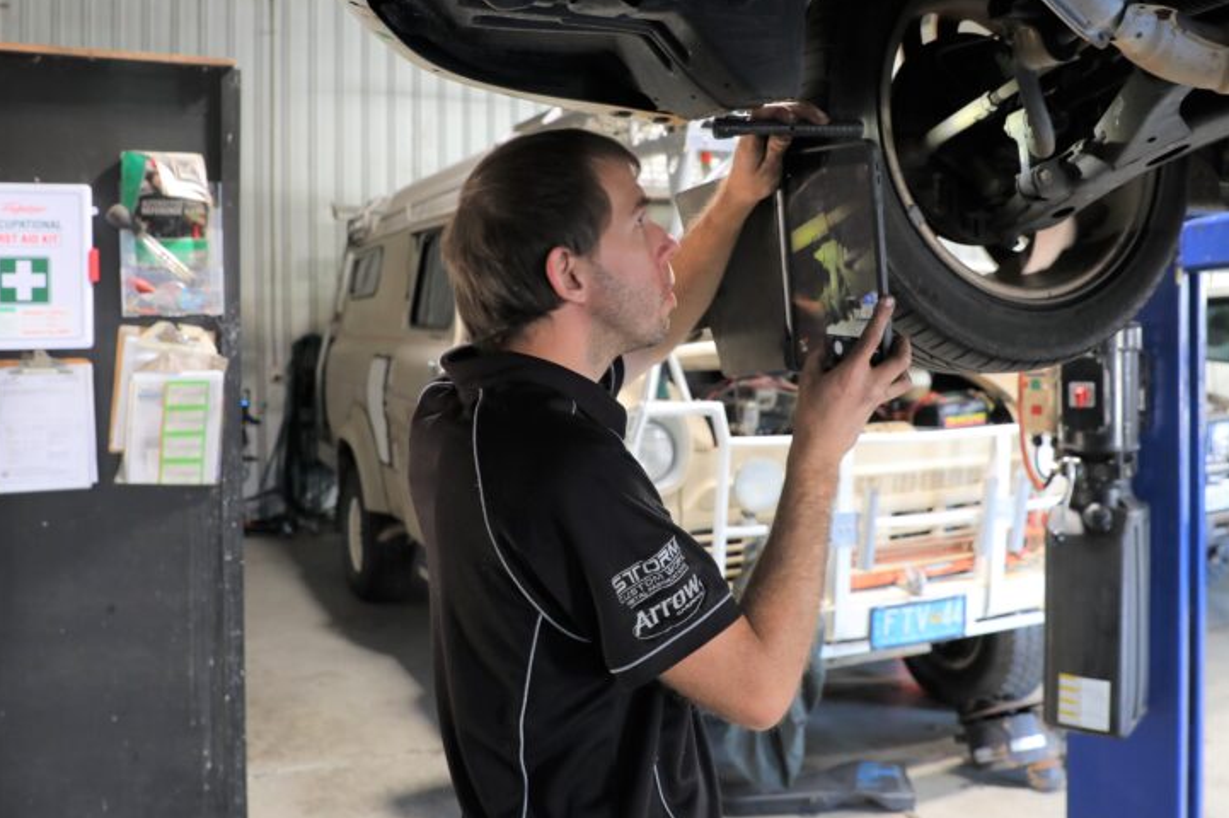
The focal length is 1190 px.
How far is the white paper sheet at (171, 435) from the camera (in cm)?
272.5
